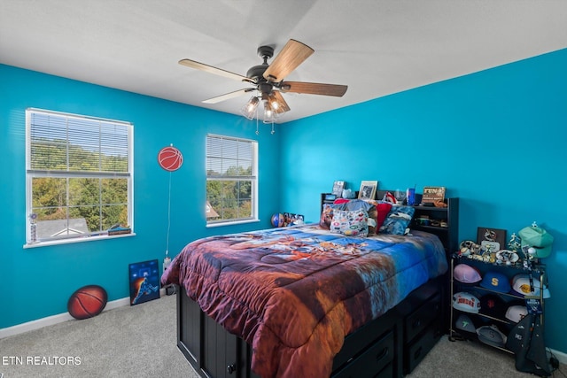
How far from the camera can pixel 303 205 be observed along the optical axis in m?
4.43

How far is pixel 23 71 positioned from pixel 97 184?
1.30 m

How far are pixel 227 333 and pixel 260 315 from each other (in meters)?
0.47

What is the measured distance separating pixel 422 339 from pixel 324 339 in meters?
1.45

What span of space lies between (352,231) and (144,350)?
7.27 feet

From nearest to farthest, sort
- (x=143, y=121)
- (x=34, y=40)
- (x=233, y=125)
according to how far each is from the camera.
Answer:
(x=34, y=40)
(x=143, y=121)
(x=233, y=125)

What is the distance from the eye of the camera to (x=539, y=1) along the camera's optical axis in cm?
159

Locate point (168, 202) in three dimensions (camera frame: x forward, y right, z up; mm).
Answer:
(3490, -1588, -184)

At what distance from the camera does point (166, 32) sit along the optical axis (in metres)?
1.92

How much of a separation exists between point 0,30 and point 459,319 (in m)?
4.58

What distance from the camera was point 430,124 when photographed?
115 inches

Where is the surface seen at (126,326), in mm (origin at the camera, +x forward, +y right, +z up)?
(2621, -1635, -1428)

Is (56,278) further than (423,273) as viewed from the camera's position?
Yes

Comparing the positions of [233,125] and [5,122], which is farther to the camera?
[233,125]

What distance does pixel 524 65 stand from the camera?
2.32 m

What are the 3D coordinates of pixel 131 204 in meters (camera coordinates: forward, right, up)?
(3.23, -1.94, -0.19)

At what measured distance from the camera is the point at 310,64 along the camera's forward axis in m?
2.41

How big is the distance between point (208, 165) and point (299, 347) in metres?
3.21

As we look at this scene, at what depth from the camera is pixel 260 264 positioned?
1664 mm

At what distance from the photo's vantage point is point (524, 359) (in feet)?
6.49

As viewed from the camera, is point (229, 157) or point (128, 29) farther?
point (229, 157)

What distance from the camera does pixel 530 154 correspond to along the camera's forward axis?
230 cm

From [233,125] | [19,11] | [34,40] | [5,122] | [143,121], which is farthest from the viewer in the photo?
[233,125]
